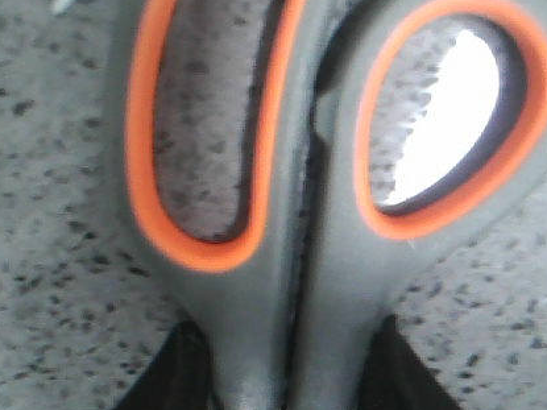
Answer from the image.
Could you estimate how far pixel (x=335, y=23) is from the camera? ~11.1 centimetres
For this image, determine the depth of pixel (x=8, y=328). ~12.7 centimetres
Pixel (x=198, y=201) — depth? ~12.1 centimetres
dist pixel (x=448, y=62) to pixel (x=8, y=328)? ~9.6 centimetres
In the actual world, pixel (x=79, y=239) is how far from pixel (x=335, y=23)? ~6.1 centimetres
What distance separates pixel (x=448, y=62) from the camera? ~11.6 centimetres
